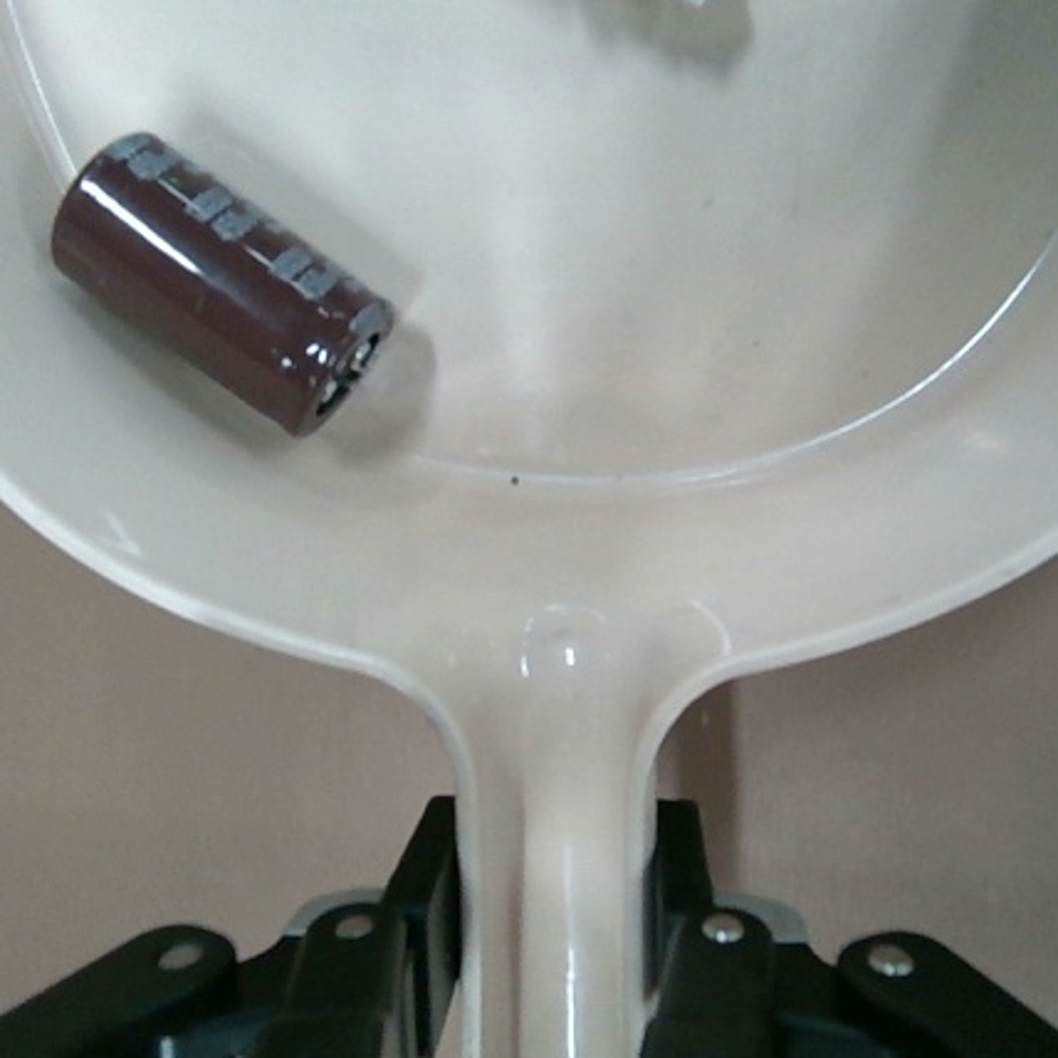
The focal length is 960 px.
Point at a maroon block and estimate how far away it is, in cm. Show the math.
Position in the image: (221, 285)
Opposite edges: (169, 347), (263, 214)
Size in the image = sqrt((263 - 169)^2 + (347 - 214)^2) = 163 px
Physical size: about 2.8 cm
Distance from the camera = focal length * physical size / size in the image = 960 * 2.8 / 163 = 16.5 cm
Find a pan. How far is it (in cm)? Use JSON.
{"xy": [812, 297], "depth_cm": 17.3}
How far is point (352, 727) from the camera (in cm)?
21.3
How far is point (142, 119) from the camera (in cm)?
16.8
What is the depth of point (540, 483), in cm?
18.2
